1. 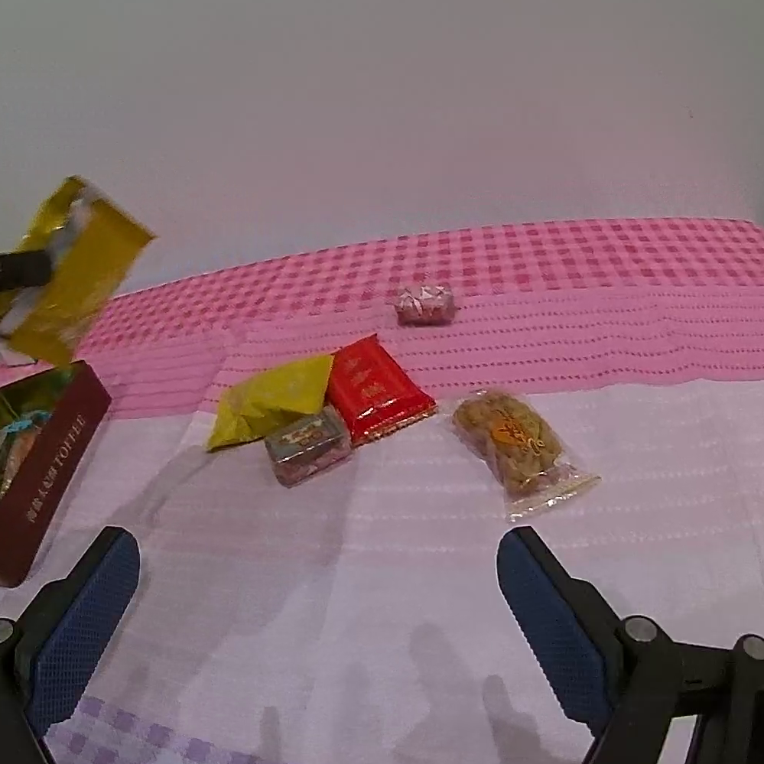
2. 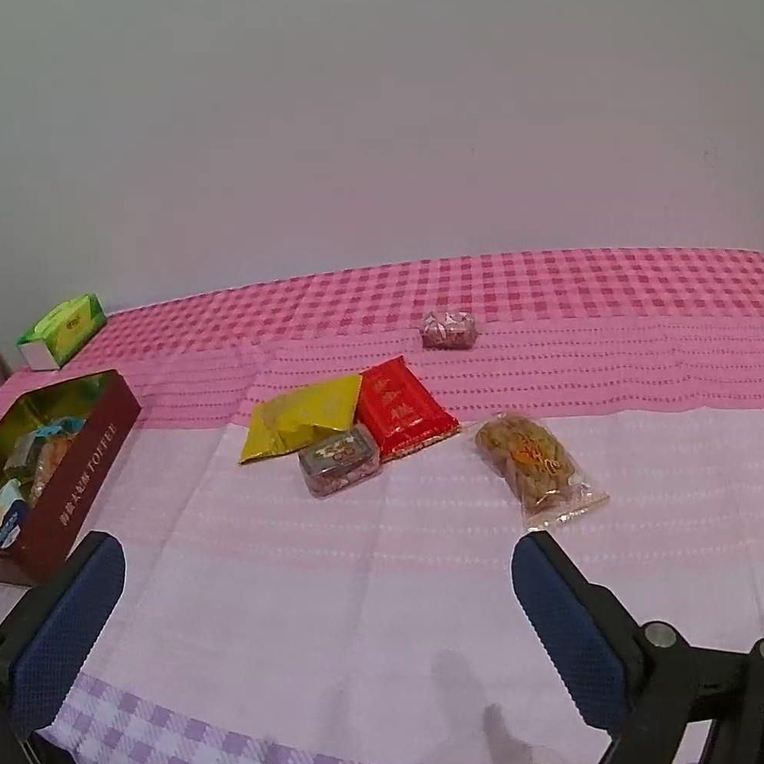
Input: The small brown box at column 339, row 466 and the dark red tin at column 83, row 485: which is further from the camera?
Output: The dark red tin is the more distant one.
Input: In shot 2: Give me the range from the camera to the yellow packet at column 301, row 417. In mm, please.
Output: The camera is 359 millimetres from the yellow packet at column 301, row 417.
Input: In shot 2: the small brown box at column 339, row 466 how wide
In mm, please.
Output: It's about 37 millimetres across.
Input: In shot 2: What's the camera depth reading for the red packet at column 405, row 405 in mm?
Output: 348 millimetres from the camera.
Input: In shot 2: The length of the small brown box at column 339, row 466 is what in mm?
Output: My estimate is 54 millimetres.
